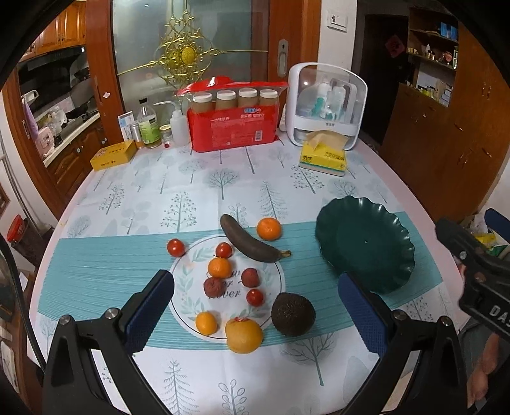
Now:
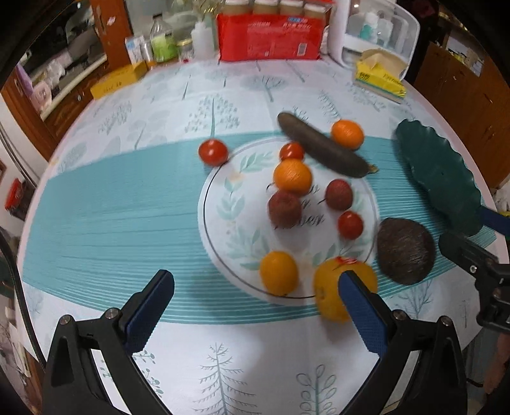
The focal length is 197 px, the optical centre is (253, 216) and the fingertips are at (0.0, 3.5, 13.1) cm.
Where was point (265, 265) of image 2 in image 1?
[197, 318]
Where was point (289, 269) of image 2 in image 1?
[209, 321]
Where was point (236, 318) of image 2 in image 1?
[183, 346]
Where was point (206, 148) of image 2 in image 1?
[171, 245]
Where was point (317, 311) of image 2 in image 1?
[228, 347]
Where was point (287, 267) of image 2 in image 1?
[208, 320]
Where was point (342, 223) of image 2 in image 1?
[248, 296]
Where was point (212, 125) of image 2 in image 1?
[178, 223]
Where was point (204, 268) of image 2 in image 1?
[167, 318]
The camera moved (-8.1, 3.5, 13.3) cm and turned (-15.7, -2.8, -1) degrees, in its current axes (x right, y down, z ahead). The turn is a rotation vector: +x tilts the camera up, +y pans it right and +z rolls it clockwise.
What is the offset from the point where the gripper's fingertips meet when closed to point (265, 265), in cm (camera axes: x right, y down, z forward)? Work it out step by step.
Same point in image 1: (197, 318)
Lens distortion: too large to triangulate
Depth by eye ≈ 15.2 cm
Right of the camera = (x - centre x) · depth / focal length = (265 - 253) · 15.2 / 197 = 0.9 cm
Down from the camera = (y - centre y) · depth / focal length = (265 - 216) · 15.2 / 197 = 3.8 cm
Offset = (right, down, depth) - fingertips = (0.9, 3.8, 15.2) - (0.0, 3.5, 13.1) = (0.9, 0.3, 2.1) cm
If I closed now, would that point be between the fingertips? no
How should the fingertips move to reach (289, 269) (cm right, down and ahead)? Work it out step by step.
Same point in image 1: (209, 321)
Lens distortion: too large to triangulate
Depth by eye ≈ 14.7 cm
Right of the camera ≈ 2.8 cm
Down from the camera ≈ 4.1 cm
Offset = (right, down, depth) - fingertips = (2.8, 4.1, 14.7) - (0.0, 3.5, 13.1) = (2.8, 0.6, 1.6) cm
If I closed now, would that point be between the fingertips? maybe
